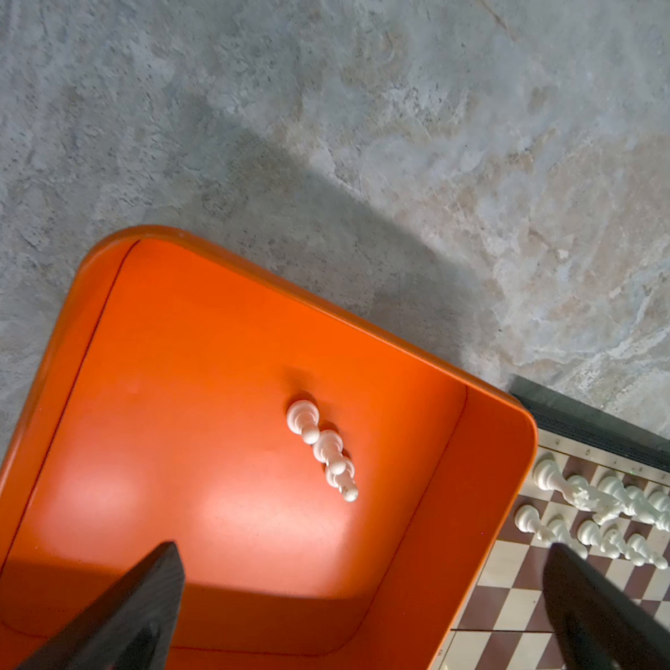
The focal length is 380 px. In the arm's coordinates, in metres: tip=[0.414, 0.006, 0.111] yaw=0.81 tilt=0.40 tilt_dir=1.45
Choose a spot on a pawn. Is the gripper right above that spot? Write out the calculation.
Pawn: pixel (304, 415)
Where the gripper would land: (295, 414)
Error right in the picture: about 0.004 m
Error up in the picture: about -0.001 m
Picture right, in the arm's axes = (cos(yaw), sin(yaw)) = (cos(0.81), sin(0.81)) = (0.689, 0.724)
Picture up, in the arm's axes = (-sin(yaw), cos(yaw)) = (-0.724, 0.689)
Move = error right * picture right + error up * picture up = 0.004 * (0.689, 0.724) + (-0.001) * (-0.724, 0.689) = (0.003, 0.002) m
Goal = tip + move = (0.414, 0.006) + (0.003, 0.002) = (0.417, 0.008) m
Distance to move = sqrt(0.003^2 + 0.002^2) = 0.004 m
Lined up (within 0.02 m)? 0.004 < 0.02, so yes
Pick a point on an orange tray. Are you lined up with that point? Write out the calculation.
Orange tray: pixel (155, 450)
Where the gripper would land: (295, 414)
Error right in the picture: about -0.062 m
Error up in the picture: about -0.011 m
Picture right, in the arm's axes = (cos(yaw), sin(yaw)) = (cos(0.81), sin(0.81)) = (0.689, 0.724)
Picture up, in the arm's axes = (-sin(yaw), cos(yaw)) = (-0.724, 0.689)
Move = error right * picture right + error up * picture up = -0.062 * (0.689, 0.724) + (-0.011) * (-0.724, 0.689) = (-0.035, -0.052) m
Goal = tip + move = (0.414, 0.006) + (-0.035, -0.052) = (0.379, -0.046) m
Distance to move = sqrt((-0.035)^2 + (-0.052)^2) = 0.063 m
Lined up (within 0.02 m)? 0.063 >= 0.02, so no
